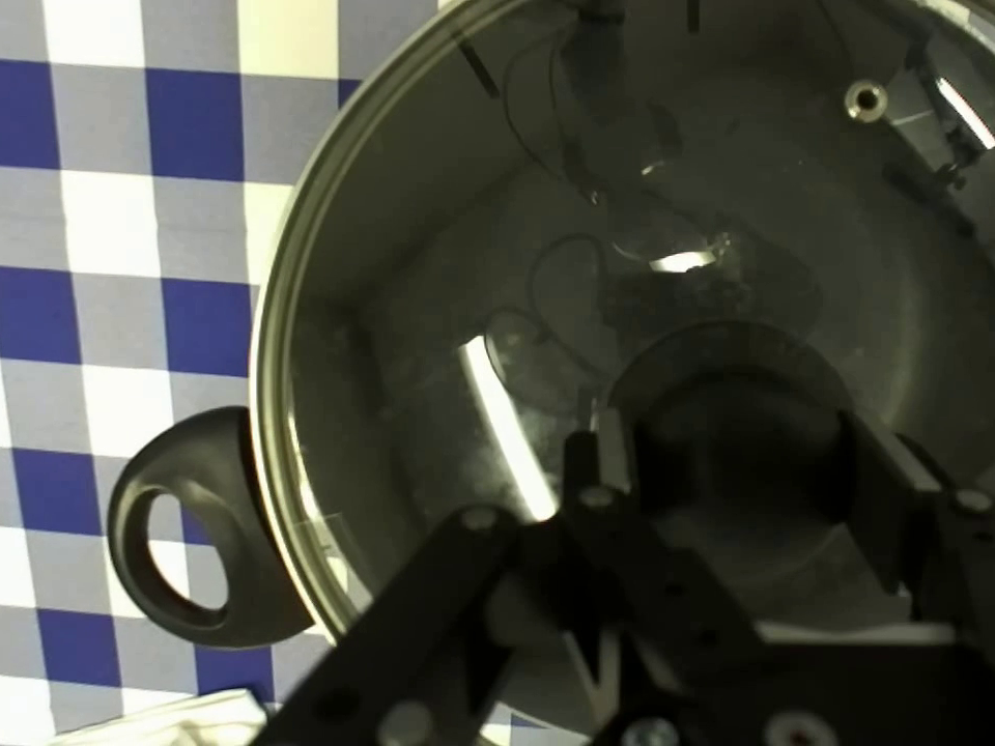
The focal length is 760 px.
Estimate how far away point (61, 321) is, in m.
0.342
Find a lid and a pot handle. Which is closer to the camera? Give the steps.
Lid: pixel (638, 195), depth: about 20.2 cm
Pot handle: pixel (192, 464), depth: about 24.0 cm
Comparison: 20.2 < 24.0
Closer: lid
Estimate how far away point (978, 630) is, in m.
0.091
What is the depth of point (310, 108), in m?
0.310
